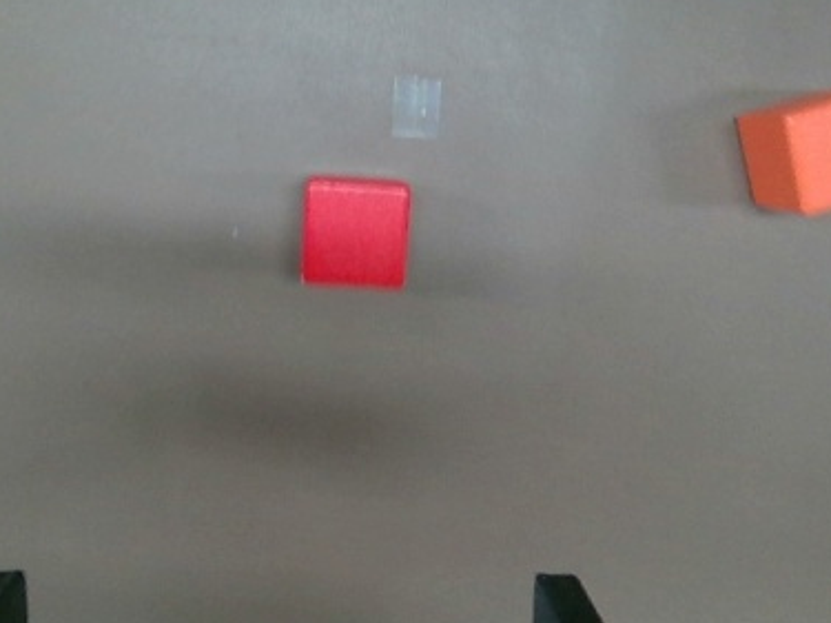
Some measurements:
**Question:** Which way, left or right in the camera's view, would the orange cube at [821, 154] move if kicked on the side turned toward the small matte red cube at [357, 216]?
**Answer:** right

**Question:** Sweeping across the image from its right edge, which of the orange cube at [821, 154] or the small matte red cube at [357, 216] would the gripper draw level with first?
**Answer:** the orange cube

